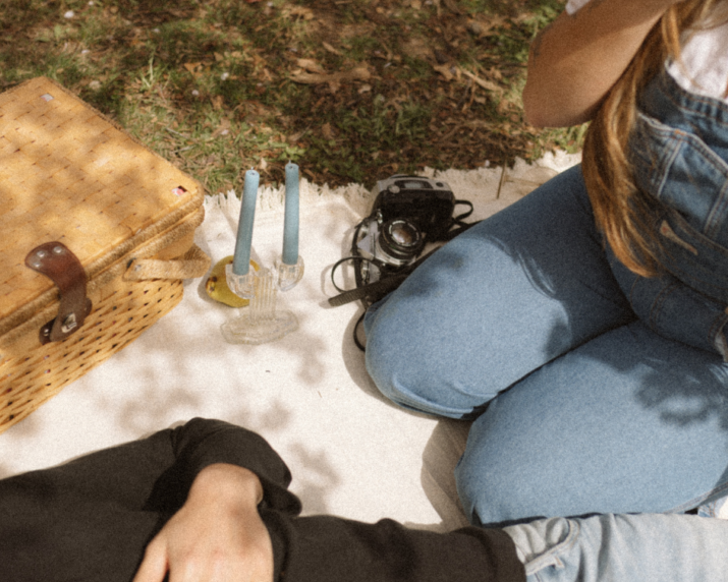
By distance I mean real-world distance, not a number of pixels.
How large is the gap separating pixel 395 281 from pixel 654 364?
0.90 metres

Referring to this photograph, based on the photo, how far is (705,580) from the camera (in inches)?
71.8

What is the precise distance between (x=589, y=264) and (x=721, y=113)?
0.75m

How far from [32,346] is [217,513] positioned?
2.34 ft

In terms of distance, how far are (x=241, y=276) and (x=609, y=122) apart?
118 centimetres

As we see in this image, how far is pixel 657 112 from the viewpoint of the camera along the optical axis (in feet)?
5.75

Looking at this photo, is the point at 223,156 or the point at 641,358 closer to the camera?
the point at 641,358

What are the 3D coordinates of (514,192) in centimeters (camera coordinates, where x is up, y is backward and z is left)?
(39, -316, -60)

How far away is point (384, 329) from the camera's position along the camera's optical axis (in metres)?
2.40

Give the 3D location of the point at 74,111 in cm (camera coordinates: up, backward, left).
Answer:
(53, -236, 86)

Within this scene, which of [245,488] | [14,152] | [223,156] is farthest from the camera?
[223,156]

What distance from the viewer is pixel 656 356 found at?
83.3 inches

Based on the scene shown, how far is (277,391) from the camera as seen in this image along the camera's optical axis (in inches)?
98.6

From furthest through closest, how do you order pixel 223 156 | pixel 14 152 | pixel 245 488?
pixel 223 156, pixel 14 152, pixel 245 488

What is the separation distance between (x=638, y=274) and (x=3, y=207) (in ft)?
5.49

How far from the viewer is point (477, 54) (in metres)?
3.62

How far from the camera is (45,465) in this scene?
2.27m

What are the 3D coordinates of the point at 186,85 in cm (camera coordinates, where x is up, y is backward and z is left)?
(86, -330, 74)

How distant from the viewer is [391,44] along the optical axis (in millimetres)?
3582

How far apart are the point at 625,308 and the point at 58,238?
1.59 m

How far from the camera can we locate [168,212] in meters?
2.19

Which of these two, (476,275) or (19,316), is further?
(476,275)

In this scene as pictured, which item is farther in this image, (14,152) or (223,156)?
(223,156)
